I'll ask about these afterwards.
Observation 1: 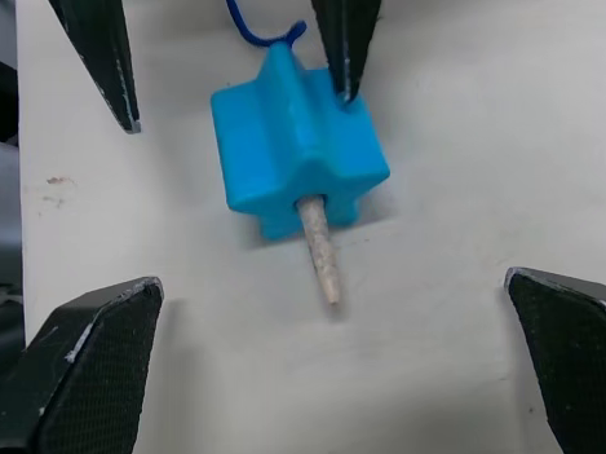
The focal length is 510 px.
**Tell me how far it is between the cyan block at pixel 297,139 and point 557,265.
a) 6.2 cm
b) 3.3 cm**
a

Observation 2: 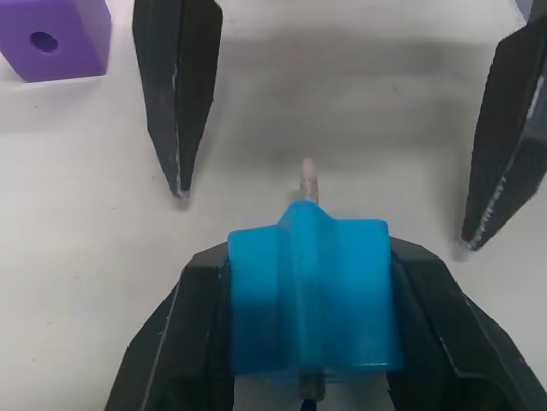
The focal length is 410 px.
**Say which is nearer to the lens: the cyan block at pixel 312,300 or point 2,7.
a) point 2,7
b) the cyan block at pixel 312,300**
b

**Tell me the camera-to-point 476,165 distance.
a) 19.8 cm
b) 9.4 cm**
b

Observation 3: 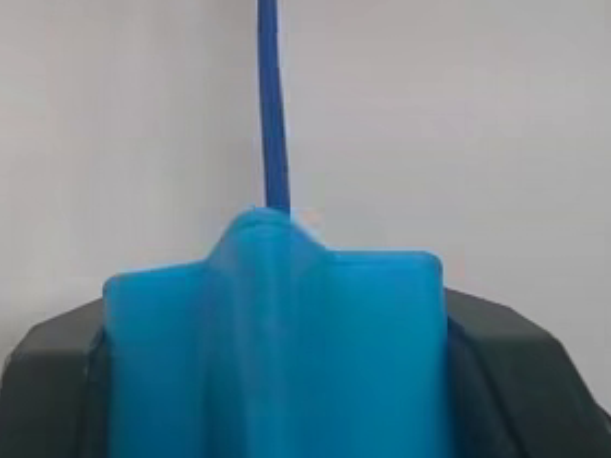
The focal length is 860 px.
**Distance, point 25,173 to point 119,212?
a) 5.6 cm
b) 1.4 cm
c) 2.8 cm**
b

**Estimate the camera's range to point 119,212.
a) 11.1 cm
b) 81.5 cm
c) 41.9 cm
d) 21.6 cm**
a

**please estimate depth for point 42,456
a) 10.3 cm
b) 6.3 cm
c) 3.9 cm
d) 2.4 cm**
b

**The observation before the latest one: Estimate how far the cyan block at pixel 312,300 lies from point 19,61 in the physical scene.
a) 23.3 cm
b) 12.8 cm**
b

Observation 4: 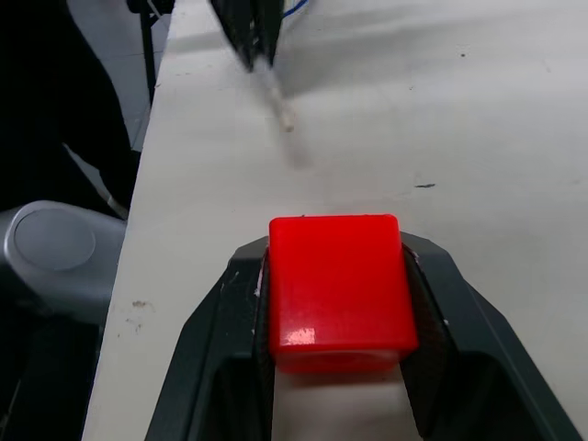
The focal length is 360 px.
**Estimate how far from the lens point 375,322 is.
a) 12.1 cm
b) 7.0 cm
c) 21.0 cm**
b

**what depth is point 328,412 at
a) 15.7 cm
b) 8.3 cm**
b

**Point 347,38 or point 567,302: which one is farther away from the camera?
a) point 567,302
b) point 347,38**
b

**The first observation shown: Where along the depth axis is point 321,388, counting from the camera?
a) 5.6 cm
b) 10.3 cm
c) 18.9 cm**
b

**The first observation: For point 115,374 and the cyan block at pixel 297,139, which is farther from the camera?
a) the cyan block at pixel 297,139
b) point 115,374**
a

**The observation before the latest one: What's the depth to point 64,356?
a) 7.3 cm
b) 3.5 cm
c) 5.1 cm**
a

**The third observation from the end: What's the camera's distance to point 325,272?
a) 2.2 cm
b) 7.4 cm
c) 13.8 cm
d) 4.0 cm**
b

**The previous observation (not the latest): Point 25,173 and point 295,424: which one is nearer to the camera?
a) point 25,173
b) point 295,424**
b

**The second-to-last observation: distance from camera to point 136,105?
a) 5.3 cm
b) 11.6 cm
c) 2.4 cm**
b

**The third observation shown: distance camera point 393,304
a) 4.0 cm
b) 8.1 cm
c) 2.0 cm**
b

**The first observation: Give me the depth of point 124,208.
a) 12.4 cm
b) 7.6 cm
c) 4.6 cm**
a

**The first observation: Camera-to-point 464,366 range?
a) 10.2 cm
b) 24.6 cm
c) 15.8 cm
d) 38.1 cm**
a

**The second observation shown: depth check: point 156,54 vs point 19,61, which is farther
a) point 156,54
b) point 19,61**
b

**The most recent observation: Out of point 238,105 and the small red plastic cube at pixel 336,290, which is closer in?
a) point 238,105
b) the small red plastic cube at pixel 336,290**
b

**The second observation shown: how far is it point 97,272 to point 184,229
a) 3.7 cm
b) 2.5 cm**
b

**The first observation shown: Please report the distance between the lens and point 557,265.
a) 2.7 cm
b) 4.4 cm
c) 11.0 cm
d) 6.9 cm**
c

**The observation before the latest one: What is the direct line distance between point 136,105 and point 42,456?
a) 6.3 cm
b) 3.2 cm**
a

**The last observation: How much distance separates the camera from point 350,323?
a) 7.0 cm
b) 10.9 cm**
a

